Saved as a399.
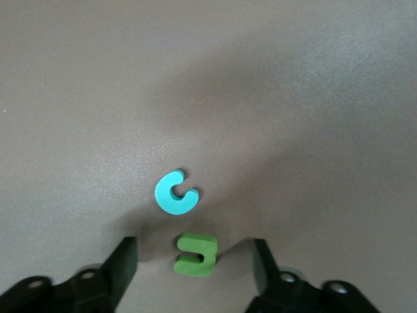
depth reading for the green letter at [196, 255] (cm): 16
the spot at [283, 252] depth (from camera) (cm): 16
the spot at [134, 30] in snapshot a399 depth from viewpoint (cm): 14
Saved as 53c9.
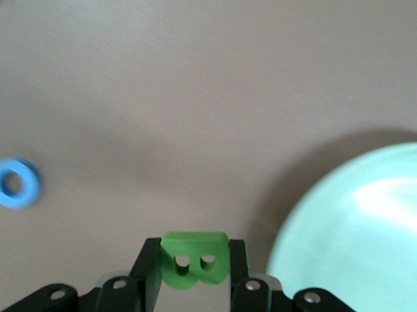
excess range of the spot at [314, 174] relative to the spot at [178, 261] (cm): 4
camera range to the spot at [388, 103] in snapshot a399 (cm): 15
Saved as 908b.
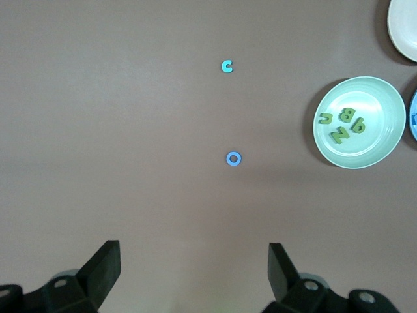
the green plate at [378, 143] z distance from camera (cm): 56
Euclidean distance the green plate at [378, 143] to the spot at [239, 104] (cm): 33
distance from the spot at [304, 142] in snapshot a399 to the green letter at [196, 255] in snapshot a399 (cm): 10
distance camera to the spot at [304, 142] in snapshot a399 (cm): 15
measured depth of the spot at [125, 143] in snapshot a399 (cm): 15
